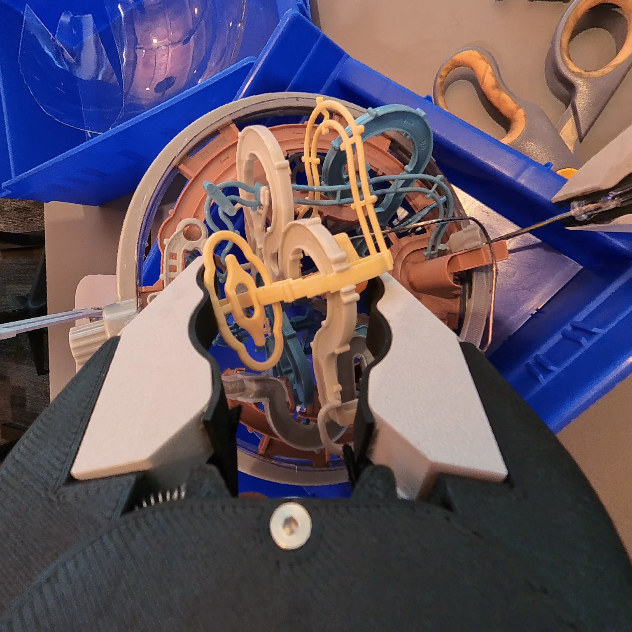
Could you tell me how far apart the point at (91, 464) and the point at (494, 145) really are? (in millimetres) 218 mm
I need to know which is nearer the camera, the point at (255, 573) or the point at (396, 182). The point at (255, 573)
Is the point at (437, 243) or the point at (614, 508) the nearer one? The point at (437, 243)
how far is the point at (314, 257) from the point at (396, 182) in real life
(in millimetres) 83 mm
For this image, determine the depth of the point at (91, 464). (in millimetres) 60 mm
